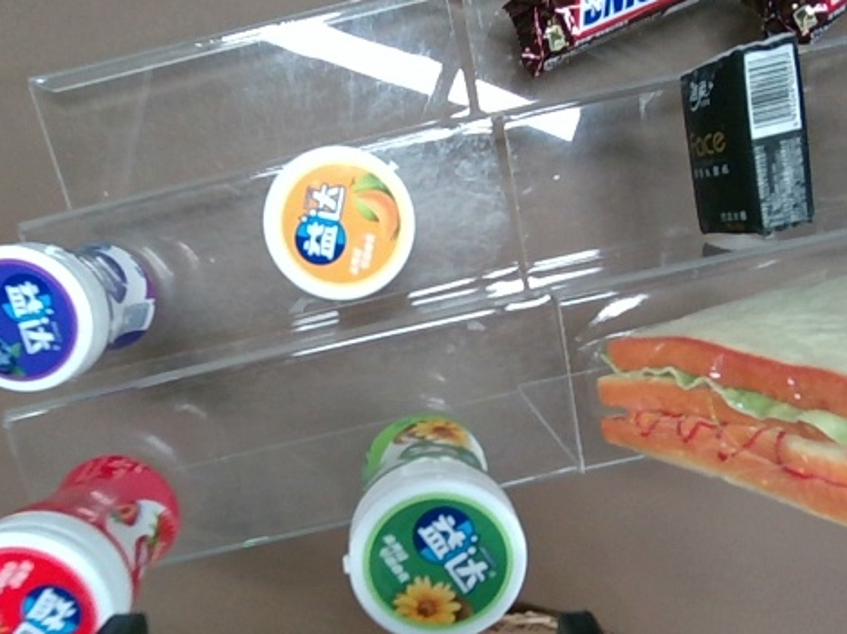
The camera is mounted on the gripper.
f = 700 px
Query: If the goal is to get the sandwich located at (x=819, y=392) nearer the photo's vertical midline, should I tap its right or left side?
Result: right
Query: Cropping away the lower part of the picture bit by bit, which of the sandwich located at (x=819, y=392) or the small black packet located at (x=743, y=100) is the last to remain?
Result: the small black packet
